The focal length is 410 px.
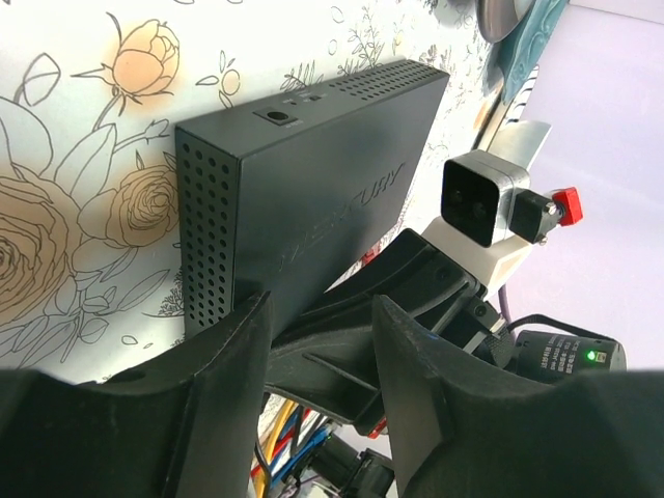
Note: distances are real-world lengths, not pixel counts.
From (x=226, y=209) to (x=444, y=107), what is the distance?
0.890 ft

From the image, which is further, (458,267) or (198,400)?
(458,267)

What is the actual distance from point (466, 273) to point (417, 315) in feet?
0.102

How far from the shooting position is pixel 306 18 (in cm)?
13.5

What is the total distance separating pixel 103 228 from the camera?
10.8cm

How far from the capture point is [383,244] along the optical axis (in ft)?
1.233

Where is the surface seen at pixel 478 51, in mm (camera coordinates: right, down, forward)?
(130, -169, 338)

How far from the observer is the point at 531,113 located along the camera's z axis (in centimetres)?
69.1

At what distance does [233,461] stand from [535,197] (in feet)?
0.582

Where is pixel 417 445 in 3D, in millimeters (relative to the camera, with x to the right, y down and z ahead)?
(18, 37, 77)

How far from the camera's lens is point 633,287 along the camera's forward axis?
0.652 meters

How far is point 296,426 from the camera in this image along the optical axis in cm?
40.0

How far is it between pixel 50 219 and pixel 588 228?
769mm

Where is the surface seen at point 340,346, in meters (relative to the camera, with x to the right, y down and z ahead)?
(0.008, 0.045, 0.198)

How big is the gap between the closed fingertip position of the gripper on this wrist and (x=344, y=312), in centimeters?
5.1

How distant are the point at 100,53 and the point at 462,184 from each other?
0.178 metres

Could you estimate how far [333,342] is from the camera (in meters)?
0.195

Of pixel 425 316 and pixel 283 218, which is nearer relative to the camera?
pixel 283 218

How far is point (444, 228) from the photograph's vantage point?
0.770 ft

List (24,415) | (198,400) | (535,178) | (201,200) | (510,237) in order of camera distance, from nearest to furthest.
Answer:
(24,415) → (198,400) → (201,200) → (510,237) → (535,178)

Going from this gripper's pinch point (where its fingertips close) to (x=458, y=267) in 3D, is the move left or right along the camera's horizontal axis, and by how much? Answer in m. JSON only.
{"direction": "right", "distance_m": 0.067}

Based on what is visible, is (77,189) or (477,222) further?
(477,222)

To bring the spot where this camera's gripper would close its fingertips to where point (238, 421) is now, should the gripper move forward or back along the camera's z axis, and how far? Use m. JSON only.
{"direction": "back", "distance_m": 0.055}

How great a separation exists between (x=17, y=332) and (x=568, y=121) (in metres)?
0.781

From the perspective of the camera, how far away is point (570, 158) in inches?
26.49

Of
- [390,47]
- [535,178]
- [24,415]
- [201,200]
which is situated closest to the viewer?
[24,415]

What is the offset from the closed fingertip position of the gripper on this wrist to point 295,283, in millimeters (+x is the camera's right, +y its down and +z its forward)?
(-11, -5, 23)
